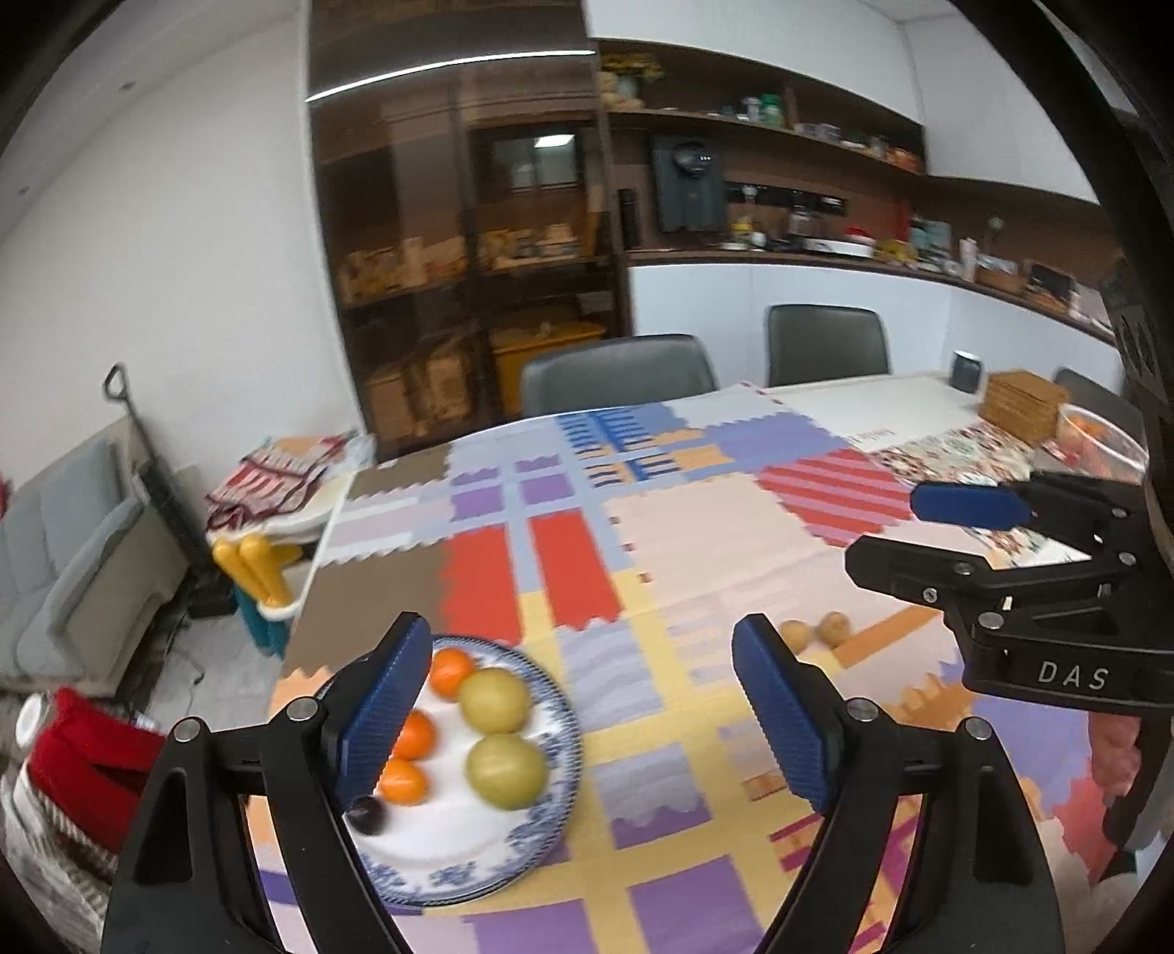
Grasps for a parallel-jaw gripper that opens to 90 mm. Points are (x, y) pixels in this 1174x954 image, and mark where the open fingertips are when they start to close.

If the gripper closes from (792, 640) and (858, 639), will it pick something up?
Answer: No

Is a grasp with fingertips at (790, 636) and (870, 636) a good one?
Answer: No

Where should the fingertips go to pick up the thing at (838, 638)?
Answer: [[800, 613], [864, 661]]

